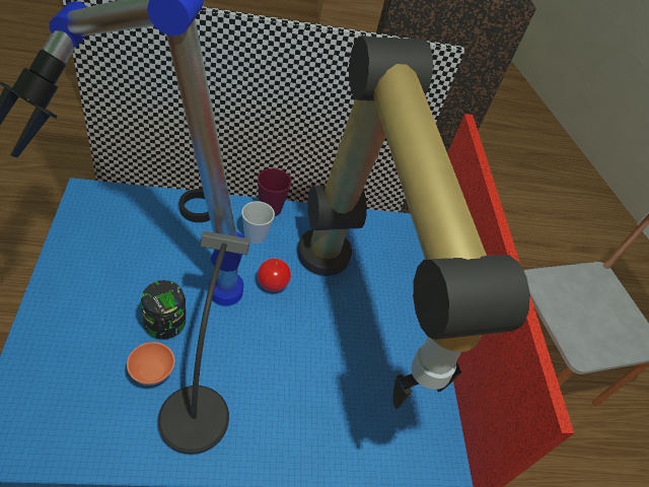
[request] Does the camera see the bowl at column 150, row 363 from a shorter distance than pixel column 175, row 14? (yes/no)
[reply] No
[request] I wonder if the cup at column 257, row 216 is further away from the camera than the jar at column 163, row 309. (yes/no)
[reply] Yes
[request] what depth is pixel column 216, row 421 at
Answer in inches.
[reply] Approximately 42.2 in
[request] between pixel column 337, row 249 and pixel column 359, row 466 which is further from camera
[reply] Pixel column 337, row 249
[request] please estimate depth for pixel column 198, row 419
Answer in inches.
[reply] Approximately 42.0 in
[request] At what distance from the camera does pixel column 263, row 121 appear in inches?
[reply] Approximately 61.6 in
